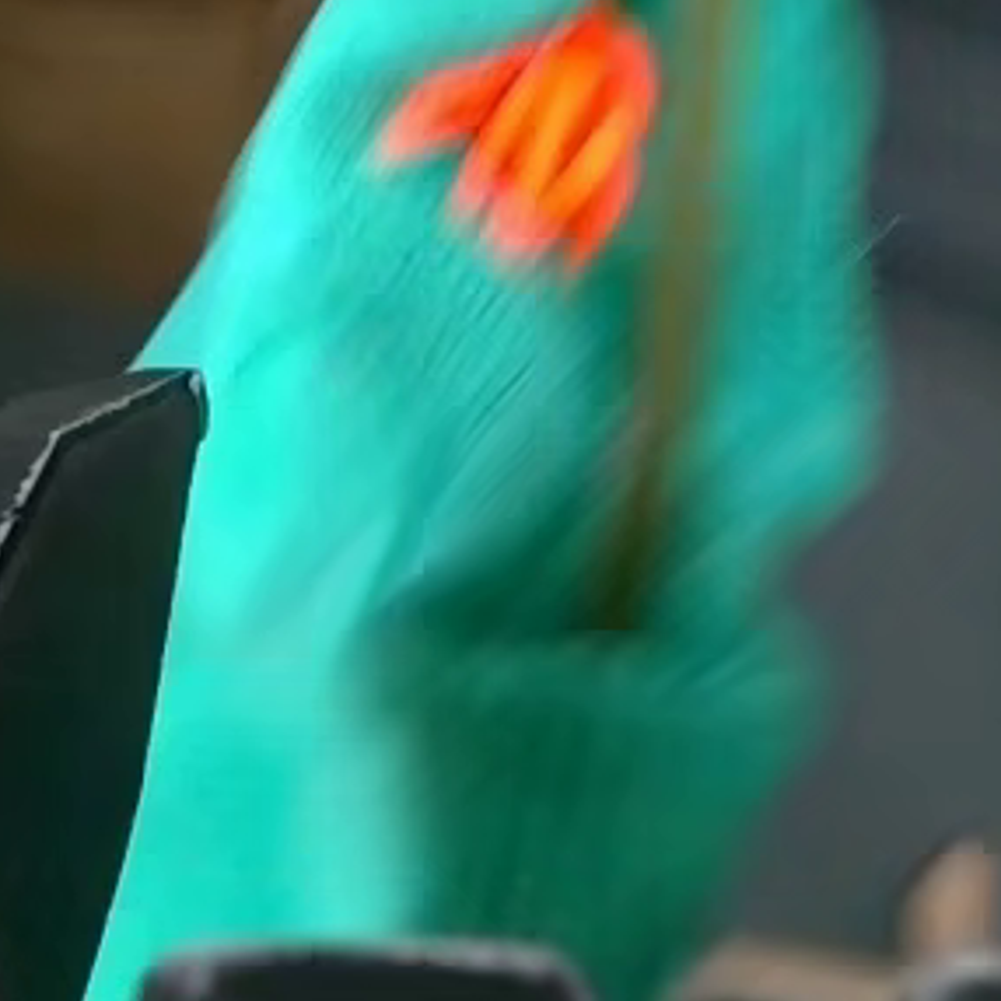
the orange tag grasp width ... 24 millimeters
